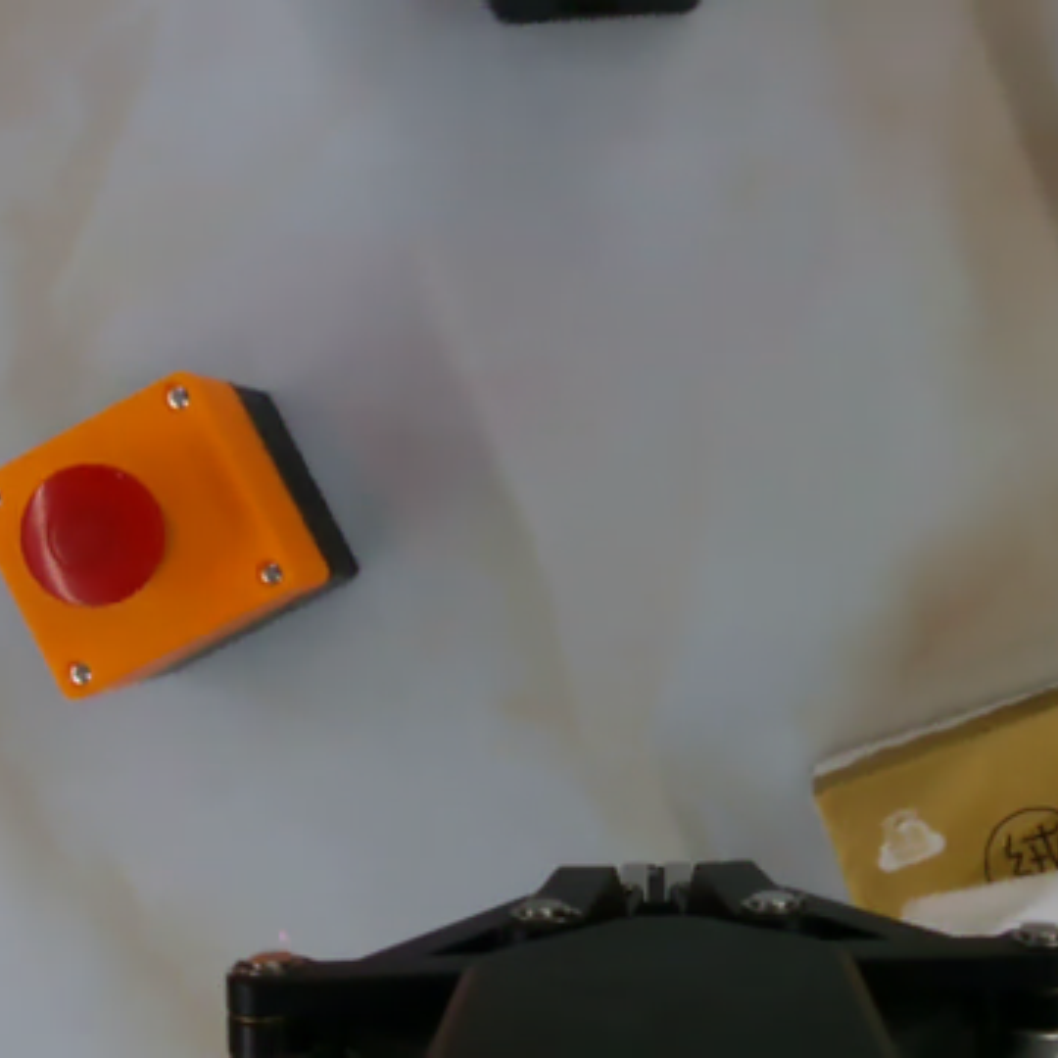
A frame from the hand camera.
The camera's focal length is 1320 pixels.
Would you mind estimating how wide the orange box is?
About 4 in.

